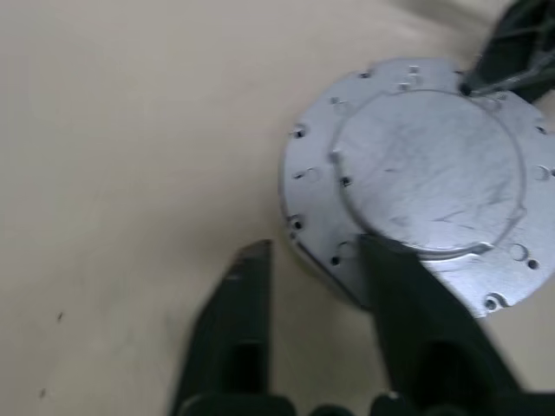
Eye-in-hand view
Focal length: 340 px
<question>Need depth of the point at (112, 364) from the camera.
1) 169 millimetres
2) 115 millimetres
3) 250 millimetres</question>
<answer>2</answer>
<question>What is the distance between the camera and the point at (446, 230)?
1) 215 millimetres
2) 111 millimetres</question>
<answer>2</answer>
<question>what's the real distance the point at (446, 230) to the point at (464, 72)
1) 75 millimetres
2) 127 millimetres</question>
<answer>1</answer>
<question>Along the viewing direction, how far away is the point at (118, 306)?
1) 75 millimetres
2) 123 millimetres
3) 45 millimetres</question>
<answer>2</answer>
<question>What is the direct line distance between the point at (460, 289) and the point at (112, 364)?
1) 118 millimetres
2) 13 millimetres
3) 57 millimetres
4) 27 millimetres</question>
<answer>1</answer>
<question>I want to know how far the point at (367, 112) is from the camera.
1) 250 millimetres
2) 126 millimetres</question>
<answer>2</answer>
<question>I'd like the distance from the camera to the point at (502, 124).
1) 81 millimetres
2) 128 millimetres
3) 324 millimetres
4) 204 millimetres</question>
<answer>2</answer>
